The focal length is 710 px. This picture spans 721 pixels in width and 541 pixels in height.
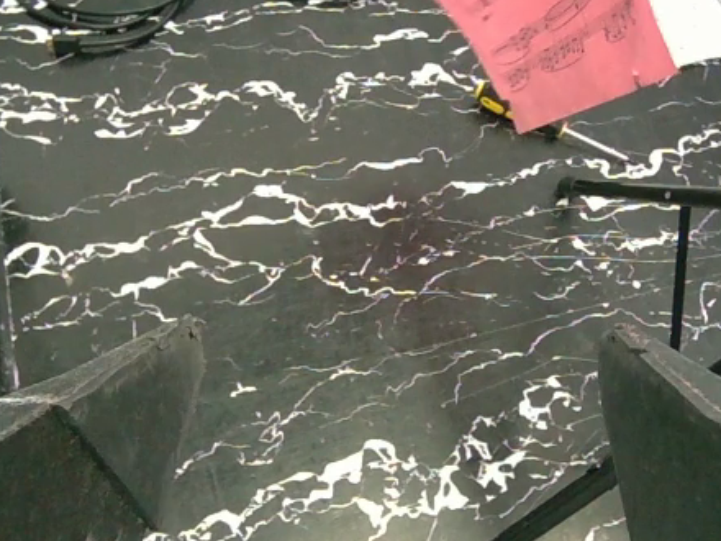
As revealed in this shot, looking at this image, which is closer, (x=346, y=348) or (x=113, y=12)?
(x=346, y=348)

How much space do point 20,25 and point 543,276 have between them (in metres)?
0.477

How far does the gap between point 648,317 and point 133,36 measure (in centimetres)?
48.5

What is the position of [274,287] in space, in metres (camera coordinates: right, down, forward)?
(-0.060, 0.012, 0.517)

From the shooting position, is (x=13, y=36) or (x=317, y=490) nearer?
(x=317, y=490)

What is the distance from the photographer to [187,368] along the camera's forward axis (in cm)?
14.7

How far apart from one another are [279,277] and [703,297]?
0.338 m

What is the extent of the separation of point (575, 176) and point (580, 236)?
63 millimetres

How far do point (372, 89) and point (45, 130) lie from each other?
26.2cm

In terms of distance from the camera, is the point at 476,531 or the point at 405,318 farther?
the point at 405,318

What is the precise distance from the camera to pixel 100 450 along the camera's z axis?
0.109 meters

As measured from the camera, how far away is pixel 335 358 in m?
0.495

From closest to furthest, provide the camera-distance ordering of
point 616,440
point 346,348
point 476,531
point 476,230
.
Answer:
point 616,440
point 476,531
point 346,348
point 476,230

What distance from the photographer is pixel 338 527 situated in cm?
44.1

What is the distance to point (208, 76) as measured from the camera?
60.7 cm

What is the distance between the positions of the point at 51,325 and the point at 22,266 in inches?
1.99

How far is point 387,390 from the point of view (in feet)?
1.599

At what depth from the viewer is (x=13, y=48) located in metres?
0.600

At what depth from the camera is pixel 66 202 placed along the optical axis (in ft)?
1.752

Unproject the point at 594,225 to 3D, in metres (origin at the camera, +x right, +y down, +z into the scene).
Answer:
(0.195, -0.038, 0.576)

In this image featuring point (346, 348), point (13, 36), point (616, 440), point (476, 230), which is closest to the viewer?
point (616, 440)

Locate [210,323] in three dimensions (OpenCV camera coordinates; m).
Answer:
(-0.101, 0.036, 0.498)

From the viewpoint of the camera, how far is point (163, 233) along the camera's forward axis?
529 mm
